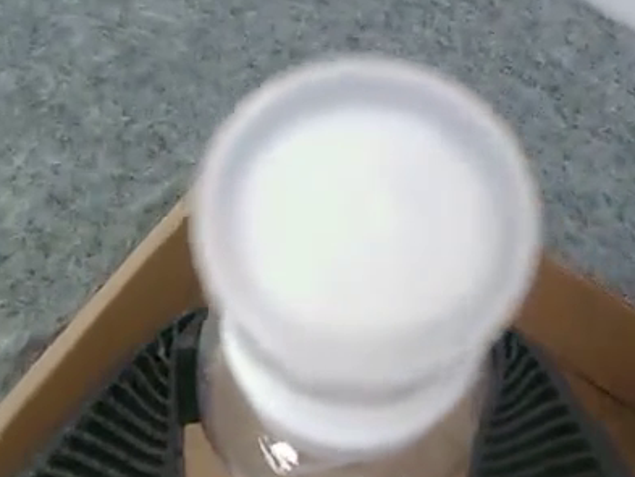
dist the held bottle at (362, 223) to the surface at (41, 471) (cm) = 4.8
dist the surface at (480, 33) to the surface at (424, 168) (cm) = 24.2
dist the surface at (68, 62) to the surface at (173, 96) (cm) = 3.8
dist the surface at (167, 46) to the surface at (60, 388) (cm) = 14.0
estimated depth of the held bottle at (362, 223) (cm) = 6.4
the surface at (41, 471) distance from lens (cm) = 8.5
